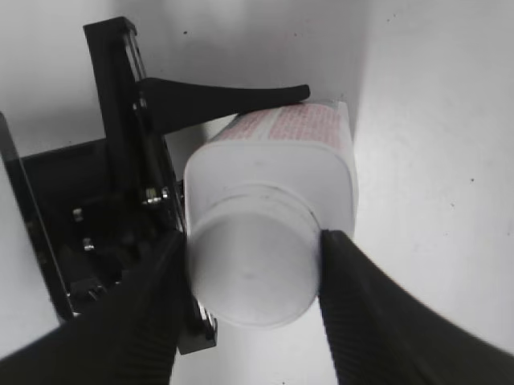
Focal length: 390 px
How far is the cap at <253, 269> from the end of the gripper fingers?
Around 16 millimeters.
